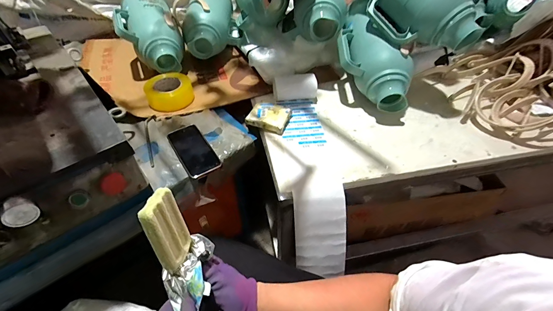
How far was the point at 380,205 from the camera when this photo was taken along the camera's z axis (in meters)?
0.918

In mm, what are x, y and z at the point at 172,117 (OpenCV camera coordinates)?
(-285, -104, 760)

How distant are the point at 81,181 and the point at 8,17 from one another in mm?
947

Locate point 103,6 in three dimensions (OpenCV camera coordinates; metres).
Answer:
(-0.632, -0.544, 1.010)

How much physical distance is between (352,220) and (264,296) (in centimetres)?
60.8

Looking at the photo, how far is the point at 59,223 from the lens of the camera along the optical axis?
0.497 m

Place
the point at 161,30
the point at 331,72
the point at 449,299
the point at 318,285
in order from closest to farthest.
the point at 449,299 < the point at 318,285 < the point at 161,30 < the point at 331,72

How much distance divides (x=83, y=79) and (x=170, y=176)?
0.284 metres

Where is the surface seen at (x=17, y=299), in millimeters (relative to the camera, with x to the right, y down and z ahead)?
(-459, 255, 492)

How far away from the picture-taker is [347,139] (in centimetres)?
69.6

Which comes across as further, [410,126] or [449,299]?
[410,126]

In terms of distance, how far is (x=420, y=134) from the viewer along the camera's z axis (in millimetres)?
714

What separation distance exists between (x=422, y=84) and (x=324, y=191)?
0.593m

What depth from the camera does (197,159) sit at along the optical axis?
651 millimetres

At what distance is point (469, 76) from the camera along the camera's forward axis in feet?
2.953

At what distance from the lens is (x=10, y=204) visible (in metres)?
0.410

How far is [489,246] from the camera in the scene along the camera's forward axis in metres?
0.945

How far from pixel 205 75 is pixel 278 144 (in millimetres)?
398

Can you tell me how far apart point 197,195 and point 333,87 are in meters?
0.525

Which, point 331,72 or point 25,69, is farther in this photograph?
point 331,72

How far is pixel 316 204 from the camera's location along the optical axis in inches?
23.15

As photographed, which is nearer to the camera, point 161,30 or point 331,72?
point 161,30

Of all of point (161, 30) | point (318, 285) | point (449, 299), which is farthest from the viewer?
point (161, 30)
